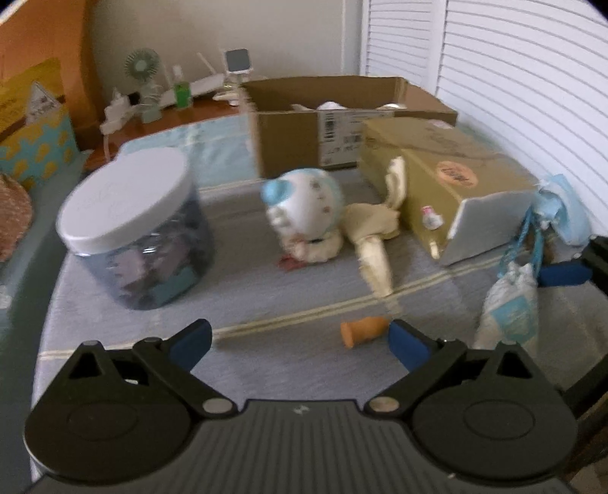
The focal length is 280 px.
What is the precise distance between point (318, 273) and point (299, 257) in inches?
0.65

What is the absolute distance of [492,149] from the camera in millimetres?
316

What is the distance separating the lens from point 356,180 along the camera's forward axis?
0.852 feet

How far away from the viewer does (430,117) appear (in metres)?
0.24

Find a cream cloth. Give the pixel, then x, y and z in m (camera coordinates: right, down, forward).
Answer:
[372,236], at (0.048, -0.013, 0.185)

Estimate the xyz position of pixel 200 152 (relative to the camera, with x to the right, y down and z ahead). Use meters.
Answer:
(-0.122, -0.124, 0.315)

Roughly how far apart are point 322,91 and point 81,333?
1.214ft

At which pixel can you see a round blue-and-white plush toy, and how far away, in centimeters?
(304, 209), 15.8 centimeters

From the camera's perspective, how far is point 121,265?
0.452ft

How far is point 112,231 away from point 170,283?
0.06 meters

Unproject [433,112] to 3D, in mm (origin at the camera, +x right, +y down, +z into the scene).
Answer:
(135, -145, 239)

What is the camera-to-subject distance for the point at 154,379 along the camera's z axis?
0.07m

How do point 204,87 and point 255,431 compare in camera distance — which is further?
point 204,87

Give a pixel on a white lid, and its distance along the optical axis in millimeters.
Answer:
[133, 227], 127 millimeters

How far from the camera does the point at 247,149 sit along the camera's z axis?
31.1 cm

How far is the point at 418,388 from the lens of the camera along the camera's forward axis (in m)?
0.07

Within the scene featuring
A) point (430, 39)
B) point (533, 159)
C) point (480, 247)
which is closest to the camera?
point (480, 247)

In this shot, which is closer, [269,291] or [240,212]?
[269,291]

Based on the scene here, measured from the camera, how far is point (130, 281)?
149 millimetres

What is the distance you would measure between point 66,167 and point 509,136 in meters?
0.96
